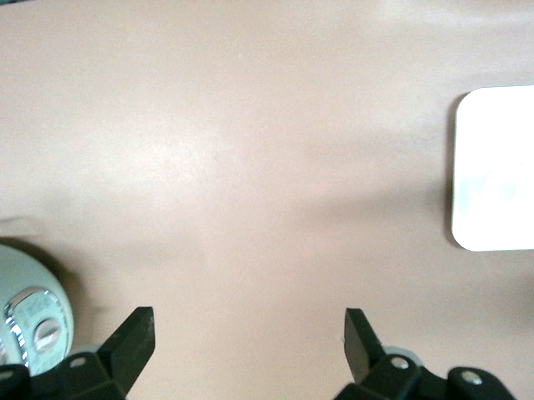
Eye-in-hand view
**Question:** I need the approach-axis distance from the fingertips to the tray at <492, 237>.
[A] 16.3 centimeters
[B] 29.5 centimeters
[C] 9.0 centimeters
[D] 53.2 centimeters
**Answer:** [B]

